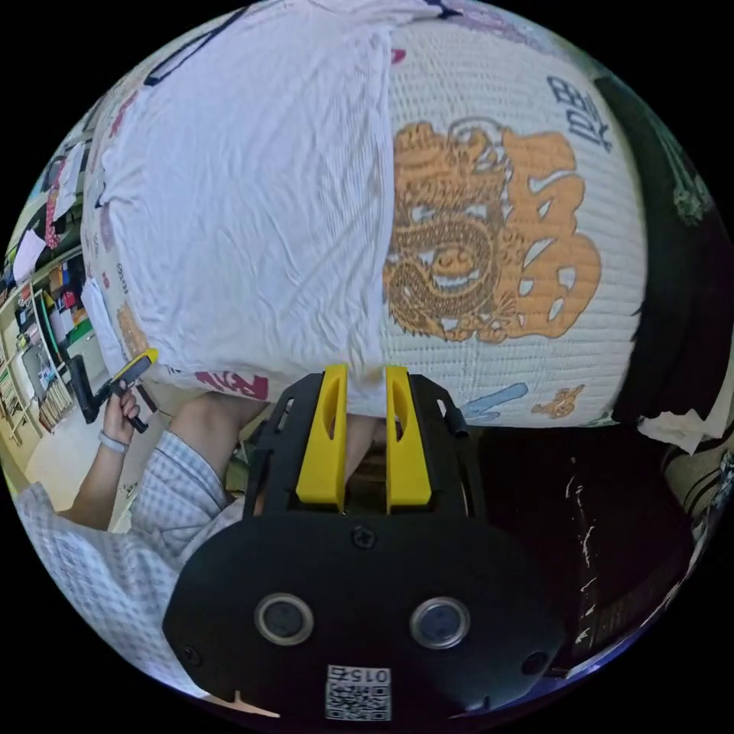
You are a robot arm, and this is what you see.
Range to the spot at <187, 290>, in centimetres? ~18.3 cm
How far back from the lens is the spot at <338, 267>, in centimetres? ~14.3 cm
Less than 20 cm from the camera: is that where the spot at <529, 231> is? Yep
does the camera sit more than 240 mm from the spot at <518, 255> Nope
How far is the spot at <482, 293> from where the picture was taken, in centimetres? ~12.7 cm
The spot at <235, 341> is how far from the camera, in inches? ~8.0 in
